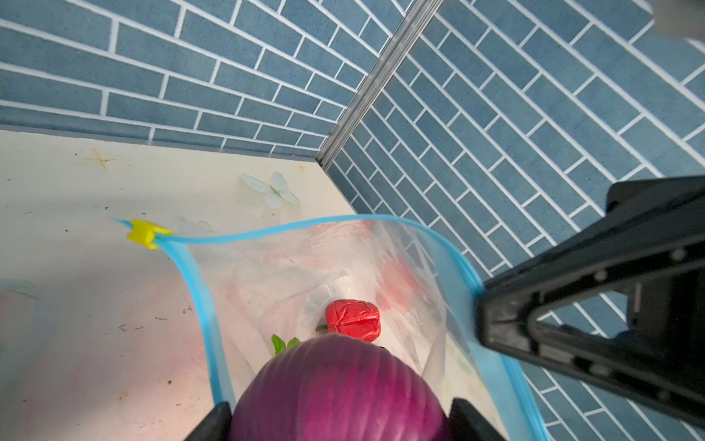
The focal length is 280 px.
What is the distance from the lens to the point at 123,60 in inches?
13.55

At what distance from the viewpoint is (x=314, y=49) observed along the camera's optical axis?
522mm

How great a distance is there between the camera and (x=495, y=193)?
0.588m

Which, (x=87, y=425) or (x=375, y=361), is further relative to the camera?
(x=87, y=425)

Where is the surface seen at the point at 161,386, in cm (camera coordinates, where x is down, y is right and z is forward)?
(13.6, -16.9, 22.3)

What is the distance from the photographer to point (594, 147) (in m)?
0.506

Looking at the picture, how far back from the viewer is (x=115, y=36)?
32.5cm

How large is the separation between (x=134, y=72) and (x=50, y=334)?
306 mm

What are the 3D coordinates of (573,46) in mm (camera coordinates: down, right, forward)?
(-266, 366, 512)

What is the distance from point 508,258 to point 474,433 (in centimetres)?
59.2

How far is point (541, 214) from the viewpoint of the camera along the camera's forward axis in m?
0.551

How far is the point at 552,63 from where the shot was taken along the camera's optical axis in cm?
52.8

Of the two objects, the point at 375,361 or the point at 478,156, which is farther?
the point at 478,156

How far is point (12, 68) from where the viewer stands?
28.6cm

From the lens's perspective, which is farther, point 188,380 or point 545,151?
point 545,151

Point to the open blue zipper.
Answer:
(202,299)

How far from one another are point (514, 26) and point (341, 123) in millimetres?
381

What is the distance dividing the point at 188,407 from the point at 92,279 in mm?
146
